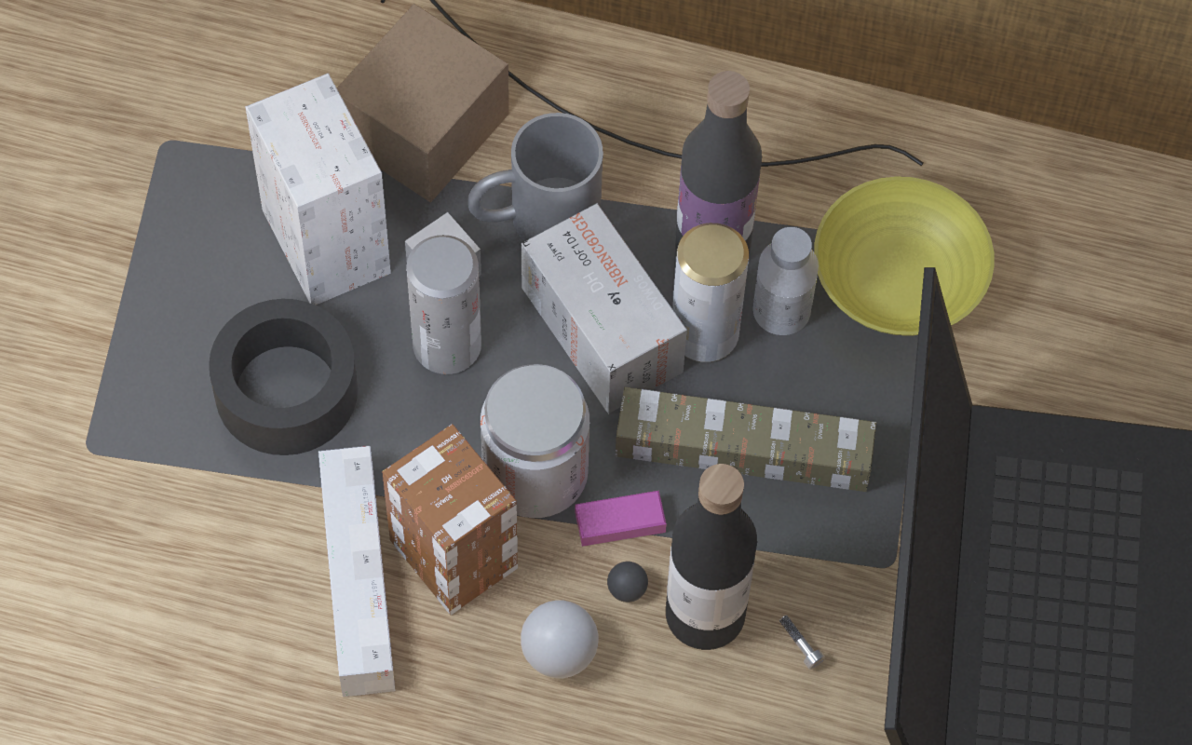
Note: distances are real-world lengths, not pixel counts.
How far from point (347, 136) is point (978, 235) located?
50.2cm

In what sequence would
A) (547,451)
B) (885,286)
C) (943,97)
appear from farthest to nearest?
1. (943,97)
2. (885,286)
3. (547,451)

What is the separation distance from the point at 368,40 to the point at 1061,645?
74.9cm

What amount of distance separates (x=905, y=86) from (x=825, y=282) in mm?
535

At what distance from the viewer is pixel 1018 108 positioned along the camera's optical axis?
283.7 centimetres

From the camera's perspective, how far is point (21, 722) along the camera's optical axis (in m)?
2.238

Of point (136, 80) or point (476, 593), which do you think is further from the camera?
point (136, 80)

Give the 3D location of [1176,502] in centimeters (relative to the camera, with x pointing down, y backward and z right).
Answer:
(9.8, -231.8, 43.8)

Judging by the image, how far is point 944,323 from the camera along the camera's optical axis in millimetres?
2212

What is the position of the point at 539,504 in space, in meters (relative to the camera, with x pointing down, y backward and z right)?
(0.098, -2.288, -0.042)

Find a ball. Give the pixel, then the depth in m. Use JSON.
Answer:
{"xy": [627, 581], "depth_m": 2.263}

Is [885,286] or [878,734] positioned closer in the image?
[878,734]

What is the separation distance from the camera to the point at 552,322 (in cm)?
237.1

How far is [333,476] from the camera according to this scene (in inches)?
89.80

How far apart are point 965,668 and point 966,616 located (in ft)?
0.136

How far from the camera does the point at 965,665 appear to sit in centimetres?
225.7

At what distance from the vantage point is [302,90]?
7.532 ft

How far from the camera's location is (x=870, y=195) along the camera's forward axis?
241.4 centimetres
